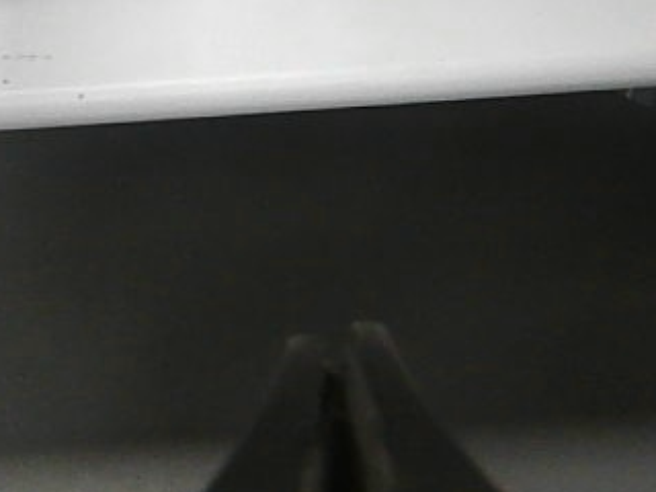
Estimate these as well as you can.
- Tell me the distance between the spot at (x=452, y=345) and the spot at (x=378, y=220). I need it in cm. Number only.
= 16.3
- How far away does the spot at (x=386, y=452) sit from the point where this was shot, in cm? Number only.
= 8.7
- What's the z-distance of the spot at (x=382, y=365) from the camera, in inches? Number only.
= 4.0
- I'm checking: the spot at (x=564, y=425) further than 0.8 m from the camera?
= yep
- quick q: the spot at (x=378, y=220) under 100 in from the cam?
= yep
